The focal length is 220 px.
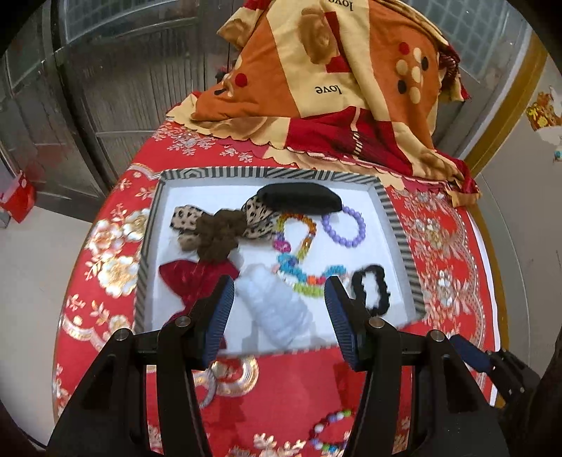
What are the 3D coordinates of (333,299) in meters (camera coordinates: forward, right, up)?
(0.103, 0.028, -0.035)

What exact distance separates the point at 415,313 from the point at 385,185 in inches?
9.39

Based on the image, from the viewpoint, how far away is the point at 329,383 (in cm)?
19.1

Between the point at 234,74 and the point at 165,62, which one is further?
the point at 165,62

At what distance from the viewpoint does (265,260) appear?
0.836ft

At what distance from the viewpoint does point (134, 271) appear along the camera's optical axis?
8.75 inches

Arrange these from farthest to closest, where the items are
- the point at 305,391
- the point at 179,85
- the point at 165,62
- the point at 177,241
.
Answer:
the point at 179,85 → the point at 165,62 → the point at 177,241 → the point at 305,391

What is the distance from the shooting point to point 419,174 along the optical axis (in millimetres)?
385

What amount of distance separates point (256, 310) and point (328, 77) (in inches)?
17.49

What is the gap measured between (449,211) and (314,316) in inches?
15.56

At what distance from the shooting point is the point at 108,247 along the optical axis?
22.5 centimetres

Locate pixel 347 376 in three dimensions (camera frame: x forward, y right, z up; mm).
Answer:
(197, 79, -167)

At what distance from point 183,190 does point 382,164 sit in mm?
368

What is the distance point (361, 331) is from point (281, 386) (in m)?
0.169

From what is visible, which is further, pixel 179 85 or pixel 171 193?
pixel 179 85

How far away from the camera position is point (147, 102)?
575mm

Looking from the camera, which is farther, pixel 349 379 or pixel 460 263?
pixel 460 263

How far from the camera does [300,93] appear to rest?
37.0 cm

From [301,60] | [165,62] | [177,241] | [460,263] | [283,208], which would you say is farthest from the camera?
[165,62]

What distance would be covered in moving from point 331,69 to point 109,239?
49.7 cm

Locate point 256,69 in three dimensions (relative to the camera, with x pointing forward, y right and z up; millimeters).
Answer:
(336, -42, 313)

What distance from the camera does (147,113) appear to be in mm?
616

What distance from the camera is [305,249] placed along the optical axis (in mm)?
265
